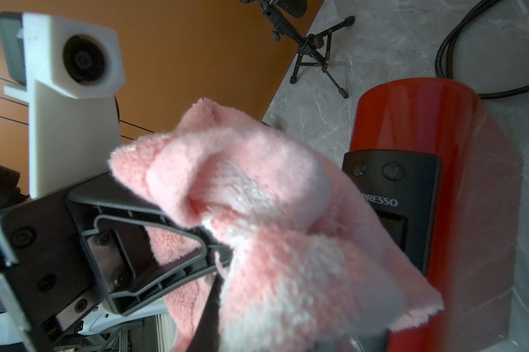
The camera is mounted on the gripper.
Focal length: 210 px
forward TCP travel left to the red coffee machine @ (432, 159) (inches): 2.4
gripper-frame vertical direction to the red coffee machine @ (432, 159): up
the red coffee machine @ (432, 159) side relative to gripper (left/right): right
